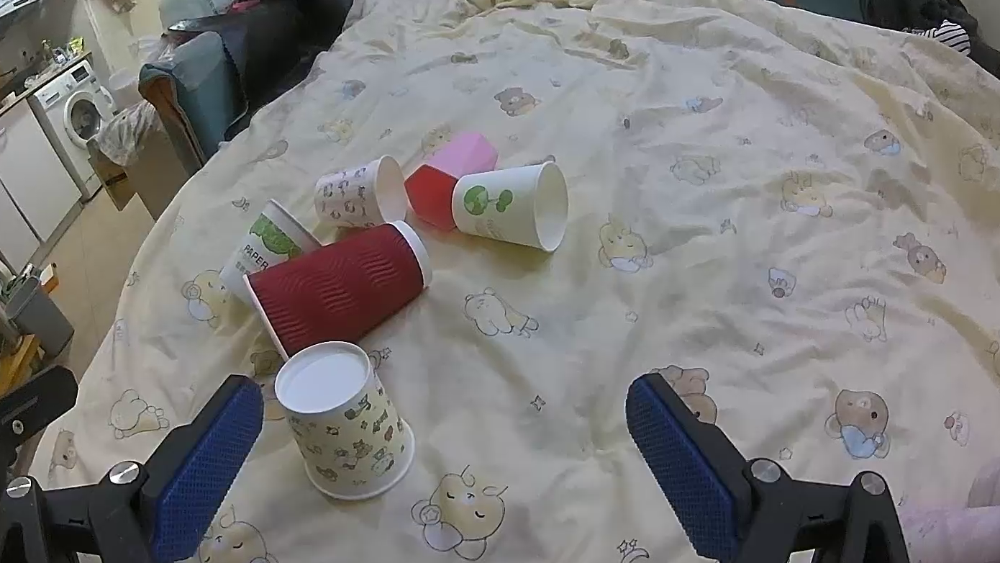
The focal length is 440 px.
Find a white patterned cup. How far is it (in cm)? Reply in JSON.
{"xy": [367, 194], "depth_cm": 38.7}
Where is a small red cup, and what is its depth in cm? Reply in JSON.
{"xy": [336, 291], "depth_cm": 30.0}
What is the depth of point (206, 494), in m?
0.073
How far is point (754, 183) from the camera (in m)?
0.350
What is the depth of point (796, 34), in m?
0.524
